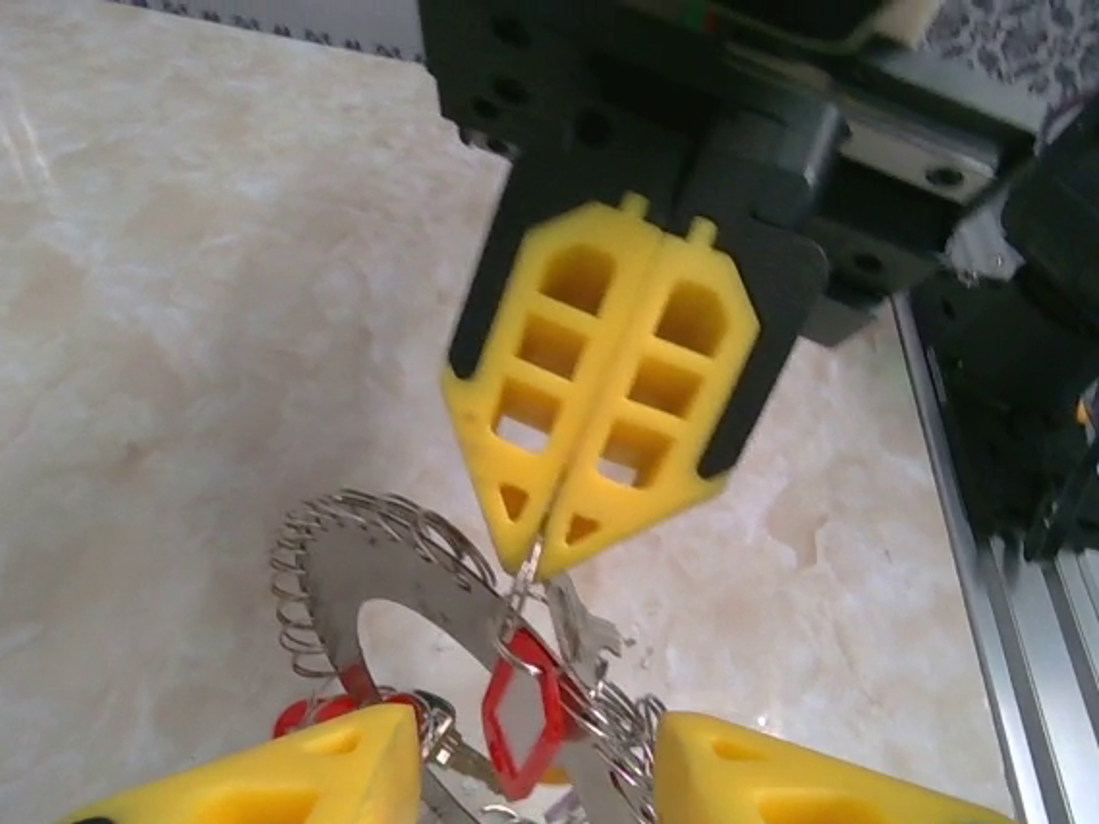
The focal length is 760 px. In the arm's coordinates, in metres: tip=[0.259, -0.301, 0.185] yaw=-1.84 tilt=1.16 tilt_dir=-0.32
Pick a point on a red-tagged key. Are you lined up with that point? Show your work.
Red-tagged key: at (520, 709)
Going straight down, the gripper lands: below the picture
Gap right in the picture ~ 0.002 m
Gap up in the picture ~ 0.022 m
Picture right, in the arm's axes = (cos(yaw), sin(yaw)) = (cos(-1.84), sin(-1.84)) = (-0.266, -0.964)
Picture up, in the arm's axes = (-sin(yaw), cos(yaw)) = (0.964, -0.266)
Move = gap right * picture right + gap up * picture up = 0.002 * (-0.266, -0.964) + 0.022 * (0.964, -0.266) = (0.021, -0.008) m
New position = tip + move = (0.259, -0.301) + (0.021, -0.008) = (0.280, -0.309) m
Distance to move = sqrt(0.021**2 + (-0.008)**2) = 0.022 m
Lined up (within 0.02 m)? 0.022 >= 0.02, so no
